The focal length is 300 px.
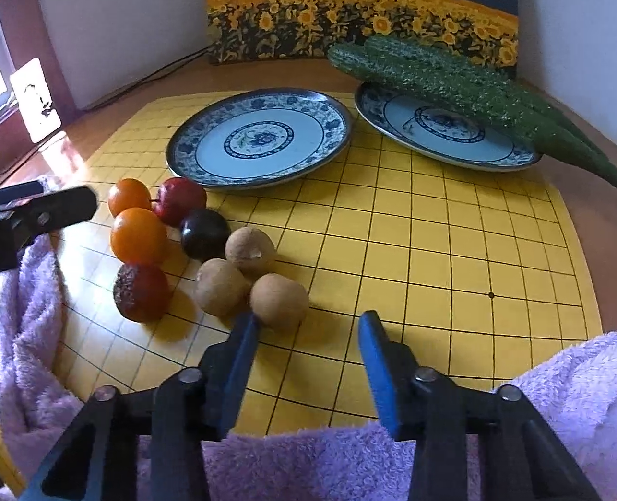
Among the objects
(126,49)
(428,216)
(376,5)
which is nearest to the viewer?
(428,216)

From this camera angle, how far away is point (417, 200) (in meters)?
0.17

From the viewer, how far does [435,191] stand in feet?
0.59

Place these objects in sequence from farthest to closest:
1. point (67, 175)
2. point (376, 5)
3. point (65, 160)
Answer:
point (376, 5)
point (65, 160)
point (67, 175)

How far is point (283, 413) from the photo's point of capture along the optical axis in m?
0.11

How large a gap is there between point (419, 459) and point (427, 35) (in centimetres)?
46.4

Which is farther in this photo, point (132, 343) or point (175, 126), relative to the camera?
point (175, 126)

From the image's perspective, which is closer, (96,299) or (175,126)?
(96,299)

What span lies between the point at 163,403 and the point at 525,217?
8.64 inches

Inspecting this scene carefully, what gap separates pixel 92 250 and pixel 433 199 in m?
0.24

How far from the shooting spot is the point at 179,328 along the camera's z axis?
0.13 metres

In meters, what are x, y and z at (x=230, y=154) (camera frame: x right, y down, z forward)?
(-0.059, -0.073, 0.211)

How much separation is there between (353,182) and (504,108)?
0.445 ft

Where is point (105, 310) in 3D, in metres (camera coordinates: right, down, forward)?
(-0.118, 0.036, 0.141)

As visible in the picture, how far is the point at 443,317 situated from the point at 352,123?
14.9 centimetres

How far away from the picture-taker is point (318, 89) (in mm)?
291

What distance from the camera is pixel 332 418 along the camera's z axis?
0.11 meters

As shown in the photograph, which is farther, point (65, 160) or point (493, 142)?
point (65, 160)

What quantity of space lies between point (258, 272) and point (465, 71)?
24.7cm

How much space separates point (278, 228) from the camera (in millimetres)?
169

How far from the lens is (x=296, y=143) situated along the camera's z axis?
0.698 ft

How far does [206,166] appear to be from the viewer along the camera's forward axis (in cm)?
20.3

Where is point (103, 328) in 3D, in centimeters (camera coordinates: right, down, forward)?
(-11.6, 4.5, 13.4)
